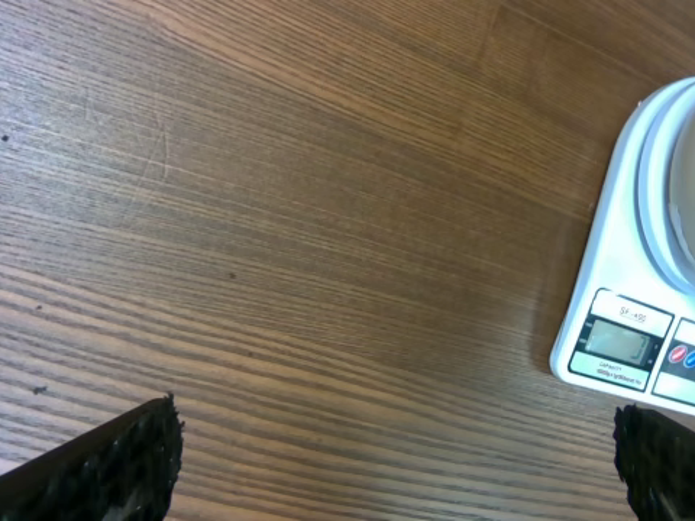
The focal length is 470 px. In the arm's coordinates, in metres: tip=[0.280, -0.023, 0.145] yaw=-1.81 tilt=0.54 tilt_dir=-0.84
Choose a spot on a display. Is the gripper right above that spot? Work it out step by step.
Display: at (623, 343)
Going straight down, the gripper lands at: (308, 320)
Offset right in the picture ≈ 0.193 m
Offset up in the picture ≈ -0.019 m
Picture right, in the arm's axes = (cos(yaw), sin(yaw)) = (cos(-1.81), sin(-1.81)) = (-0.237, -0.972)
Picture up, in the arm's axes = (-sin(yaw), cos(yaw)) = (0.972, -0.237)
Move = offset right * picture right + offset up * picture up = 0.193 * (-0.237, -0.972) + (-0.019) * (0.972, -0.237) = (-0.064, -0.183) m
New position = tip + move = (0.280, -0.023) + (-0.064, -0.183) = (0.216, -0.206) m
Distance to move = sqrt((-0.064)^2 + (-0.183)^2) = 0.194 m
Lined up (within 0.02 m)? 0.194 >= 0.02, so no
